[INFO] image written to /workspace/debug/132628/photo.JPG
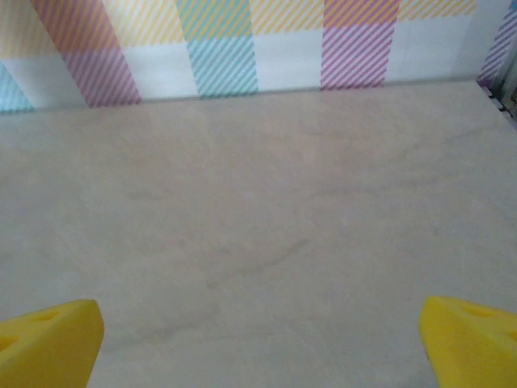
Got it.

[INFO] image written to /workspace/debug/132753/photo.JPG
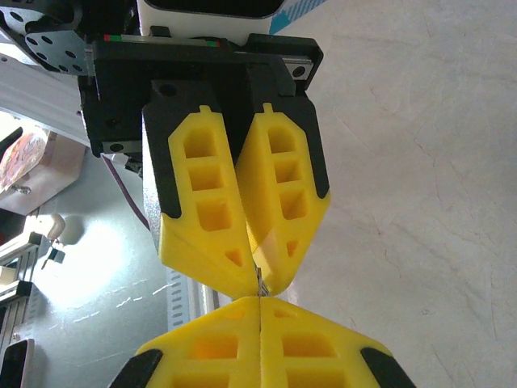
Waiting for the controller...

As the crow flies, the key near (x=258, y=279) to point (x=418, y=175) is 12.4in.
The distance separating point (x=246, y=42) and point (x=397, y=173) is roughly 11.4in.
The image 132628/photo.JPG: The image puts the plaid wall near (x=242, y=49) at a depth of 16.2in.
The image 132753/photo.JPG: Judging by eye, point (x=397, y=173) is 14.4in from the camera.
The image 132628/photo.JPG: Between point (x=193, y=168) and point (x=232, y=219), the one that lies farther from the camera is point (x=193, y=168).
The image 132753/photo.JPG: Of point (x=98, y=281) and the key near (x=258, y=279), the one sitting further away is point (x=98, y=281).
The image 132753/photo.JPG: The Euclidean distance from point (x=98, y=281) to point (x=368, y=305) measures 18.2in.
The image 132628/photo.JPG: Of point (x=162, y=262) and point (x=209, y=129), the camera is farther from point (x=209, y=129).
